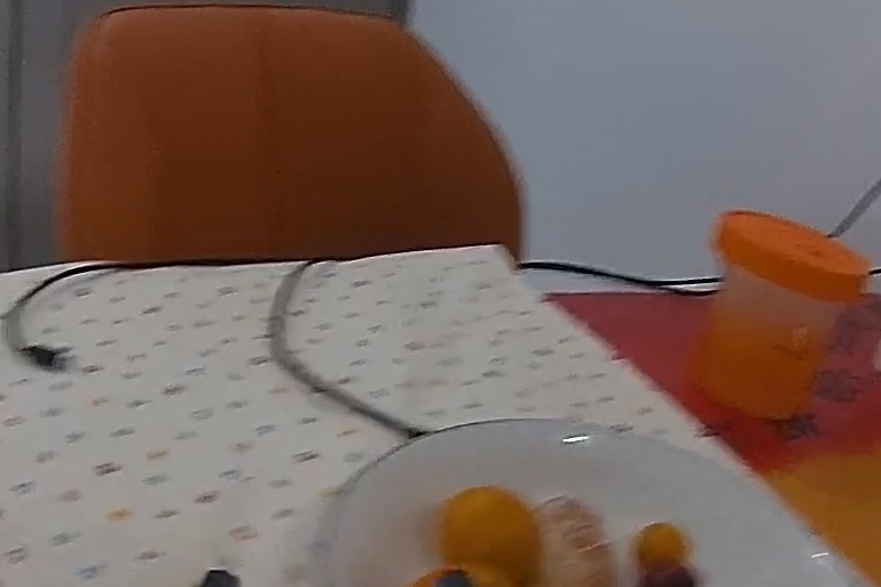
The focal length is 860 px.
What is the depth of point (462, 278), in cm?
59.0
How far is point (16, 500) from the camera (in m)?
0.327
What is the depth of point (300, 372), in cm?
44.3
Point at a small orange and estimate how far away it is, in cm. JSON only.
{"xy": [486, 525], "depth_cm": 29.9}
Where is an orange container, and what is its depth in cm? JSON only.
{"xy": [779, 303], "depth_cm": 45.0}
